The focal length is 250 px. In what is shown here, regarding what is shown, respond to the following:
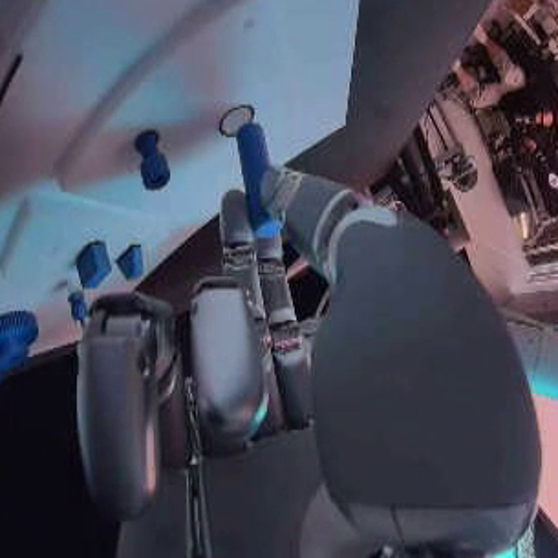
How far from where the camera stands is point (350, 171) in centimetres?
37.2

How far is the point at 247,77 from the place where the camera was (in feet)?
0.369

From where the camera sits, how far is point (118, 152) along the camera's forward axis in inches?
4.02

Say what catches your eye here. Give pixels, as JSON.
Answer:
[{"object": "blue peg", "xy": [251, 156]}]

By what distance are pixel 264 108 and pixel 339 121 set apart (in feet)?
0.326

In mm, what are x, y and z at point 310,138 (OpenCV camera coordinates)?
(26, -104, 212)

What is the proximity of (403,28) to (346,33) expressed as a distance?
0.172ft

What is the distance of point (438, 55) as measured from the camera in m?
0.166

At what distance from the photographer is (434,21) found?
0.397 feet

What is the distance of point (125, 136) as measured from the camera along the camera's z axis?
0.318 feet

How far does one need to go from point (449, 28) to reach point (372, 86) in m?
0.082

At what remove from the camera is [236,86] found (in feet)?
0.373

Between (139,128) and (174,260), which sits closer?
(139,128)

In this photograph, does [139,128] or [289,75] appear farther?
[289,75]

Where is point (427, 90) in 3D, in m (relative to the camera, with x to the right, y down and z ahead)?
(0.169, -0.185, 0.226)

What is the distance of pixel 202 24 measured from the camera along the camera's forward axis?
74 millimetres

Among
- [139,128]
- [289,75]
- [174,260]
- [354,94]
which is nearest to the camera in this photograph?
[139,128]

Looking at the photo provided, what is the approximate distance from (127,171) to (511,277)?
142.56 inches
